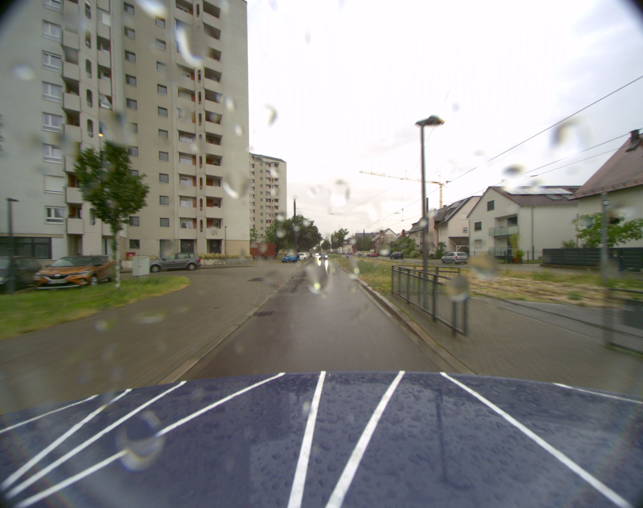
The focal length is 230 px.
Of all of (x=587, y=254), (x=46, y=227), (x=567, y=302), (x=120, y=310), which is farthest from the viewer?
(x=46, y=227)

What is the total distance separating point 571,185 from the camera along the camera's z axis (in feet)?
112

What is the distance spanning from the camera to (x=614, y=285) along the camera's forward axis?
366 inches

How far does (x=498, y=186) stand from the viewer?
3408 centimetres

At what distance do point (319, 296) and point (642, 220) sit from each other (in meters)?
22.9

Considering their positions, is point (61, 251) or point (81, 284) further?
point (61, 251)

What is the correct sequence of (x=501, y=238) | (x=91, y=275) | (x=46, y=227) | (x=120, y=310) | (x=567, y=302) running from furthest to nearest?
1. (x=501, y=238)
2. (x=46, y=227)
3. (x=91, y=275)
4. (x=567, y=302)
5. (x=120, y=310)

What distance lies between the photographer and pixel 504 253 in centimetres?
3149

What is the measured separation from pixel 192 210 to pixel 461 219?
151ft

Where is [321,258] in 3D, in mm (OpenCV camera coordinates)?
(24, 934, 48196)

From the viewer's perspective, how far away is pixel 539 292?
891cm

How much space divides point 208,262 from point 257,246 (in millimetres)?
27731

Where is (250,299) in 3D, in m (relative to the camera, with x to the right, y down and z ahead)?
(-2.57, 1.64, 8.43)

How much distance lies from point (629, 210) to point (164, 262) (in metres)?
38.4

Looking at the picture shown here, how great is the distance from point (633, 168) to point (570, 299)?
23.5 meters

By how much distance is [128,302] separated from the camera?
7.31 metres

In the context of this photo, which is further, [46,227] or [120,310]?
[46,227]

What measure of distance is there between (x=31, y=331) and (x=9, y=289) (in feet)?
26.1

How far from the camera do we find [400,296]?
6619mm

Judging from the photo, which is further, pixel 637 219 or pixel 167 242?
pixel 167 242

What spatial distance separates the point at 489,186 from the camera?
113ft

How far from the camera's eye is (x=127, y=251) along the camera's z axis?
86.0 ft

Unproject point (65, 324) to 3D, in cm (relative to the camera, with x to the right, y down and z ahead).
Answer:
(-570, 157, 524)
